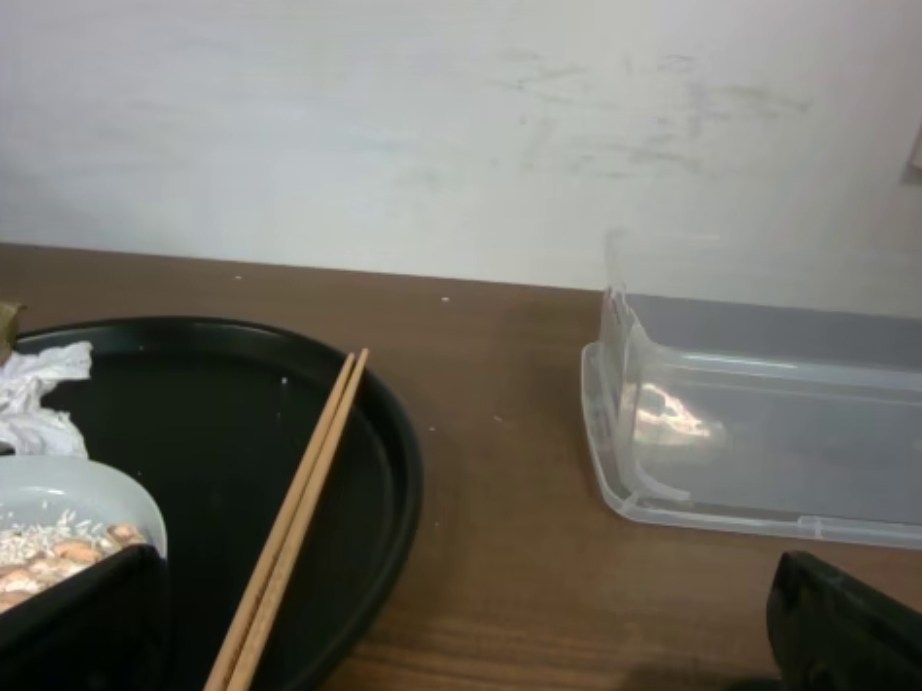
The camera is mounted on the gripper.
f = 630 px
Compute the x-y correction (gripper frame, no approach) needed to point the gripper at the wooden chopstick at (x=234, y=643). left 0.096 meters, down 0.146 meters
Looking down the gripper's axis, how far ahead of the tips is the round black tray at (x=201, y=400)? around 0.298 meters
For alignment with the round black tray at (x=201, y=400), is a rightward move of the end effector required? no
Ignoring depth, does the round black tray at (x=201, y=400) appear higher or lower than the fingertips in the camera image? higher
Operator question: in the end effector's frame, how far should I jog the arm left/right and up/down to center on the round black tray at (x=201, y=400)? left 0.180 meters, down 0.136 meters
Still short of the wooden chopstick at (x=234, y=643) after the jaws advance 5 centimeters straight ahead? yes
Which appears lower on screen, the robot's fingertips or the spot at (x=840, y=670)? the spot at (x=840, y=670)
